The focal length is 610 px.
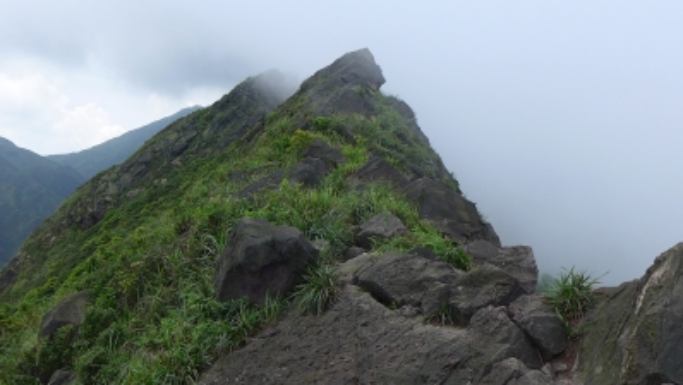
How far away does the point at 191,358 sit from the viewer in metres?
7.80

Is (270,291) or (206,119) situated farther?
(206,119)

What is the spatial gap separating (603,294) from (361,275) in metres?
3.16

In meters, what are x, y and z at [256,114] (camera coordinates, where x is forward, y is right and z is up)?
(42.36, -5.91, 5.42)

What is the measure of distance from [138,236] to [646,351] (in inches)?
540

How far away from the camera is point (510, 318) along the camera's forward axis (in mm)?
6702

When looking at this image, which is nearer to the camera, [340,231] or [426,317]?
[426,317]

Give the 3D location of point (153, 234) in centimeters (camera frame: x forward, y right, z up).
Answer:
(1382, -425, -95)

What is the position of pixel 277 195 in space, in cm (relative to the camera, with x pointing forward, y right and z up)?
(1193, -126, -5)

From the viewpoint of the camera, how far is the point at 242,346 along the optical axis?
8.05m

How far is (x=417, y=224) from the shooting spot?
38.7 ft

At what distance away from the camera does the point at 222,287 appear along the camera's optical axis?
8558 millimetres

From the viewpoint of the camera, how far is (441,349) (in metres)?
6.72

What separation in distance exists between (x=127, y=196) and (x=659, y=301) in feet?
124

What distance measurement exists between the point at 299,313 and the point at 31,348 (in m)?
5.54

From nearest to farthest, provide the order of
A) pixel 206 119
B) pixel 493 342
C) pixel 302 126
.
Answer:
pixel 493 342 < pixel 302 126 < pixel 206 119

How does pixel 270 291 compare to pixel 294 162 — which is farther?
pixel 294 162

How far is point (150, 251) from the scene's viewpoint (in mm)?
11167

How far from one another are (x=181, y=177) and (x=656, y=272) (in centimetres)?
3151

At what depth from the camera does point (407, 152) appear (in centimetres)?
2041

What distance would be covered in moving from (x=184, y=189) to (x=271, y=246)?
70.5ft

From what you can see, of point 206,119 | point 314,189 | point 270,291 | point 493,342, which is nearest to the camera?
point 493,342

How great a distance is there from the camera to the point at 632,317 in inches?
220
